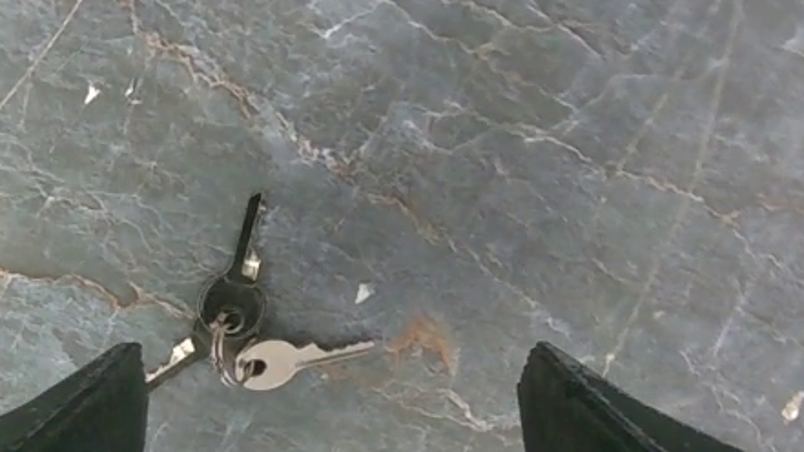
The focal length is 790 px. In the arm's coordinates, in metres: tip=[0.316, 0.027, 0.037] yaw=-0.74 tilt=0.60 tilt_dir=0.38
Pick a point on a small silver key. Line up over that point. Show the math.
Small silver key: pixel (274, 358)
Where the gripper would land: (296, 297)
Offset right in the picture ≈ -0.006 m
Offset up in the picture ≈ -0.015 m
Picture right, in the arm's axes = (cos(yaw), sin(yaw)) = (cos(-0.74), sin(-0.74)) = (0.738, -0.674)
Picture up, in the arm's axes = (-sin(yaw), cos(yaw)) = (0.674, 0.738)
Move = offset right · picture right + offset up · picture up = -0.006 · (0.738, -0.674) + (-0.015) · (0.674, 0.738) = (-0.015, -0.007) m
Target = tip + move = (0.316, 0.027) + (-0.015, -0.007) = (0.301, 0.020) m
Length of the move = √((-0.015)² + (-0.007)²) = 0.017 m
Lined up to begin with (within 0.02 m)? 0.017 < 0.02, so yes
